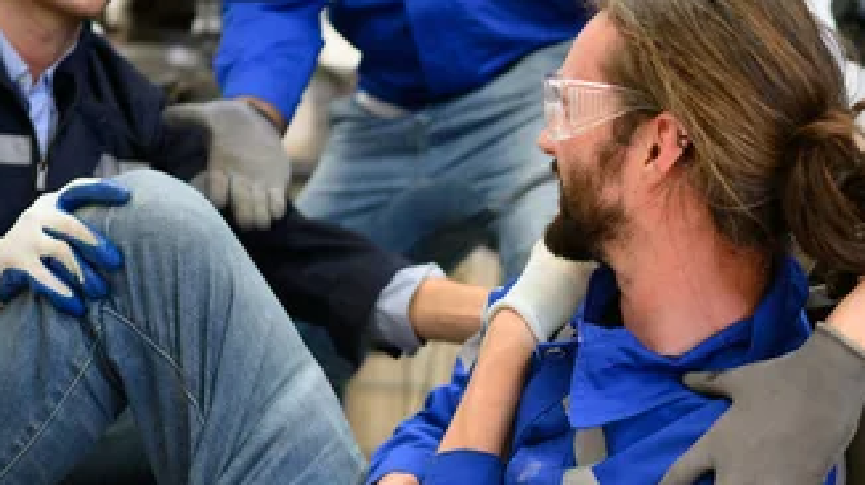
Estimate depth: the safety glasses.
about 2.14m

What's the z-distance of the gray work glove at (770, 449) from the camera?
about 1.99m

The safety glasses at (585, 104) is how far from the gray work glove at (770, 449)?
about 0.37m

